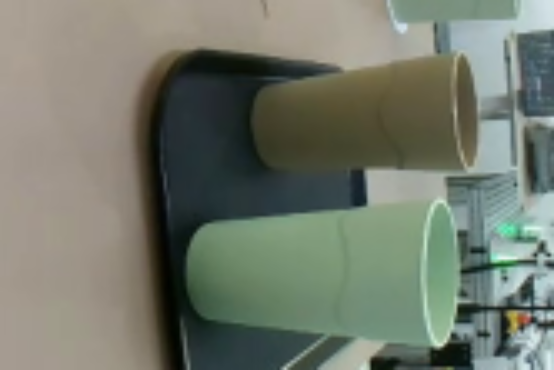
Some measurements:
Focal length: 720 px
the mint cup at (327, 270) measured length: 17.4 cm
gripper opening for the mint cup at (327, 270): 7.2 cm
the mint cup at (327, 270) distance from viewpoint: 40.2 cm
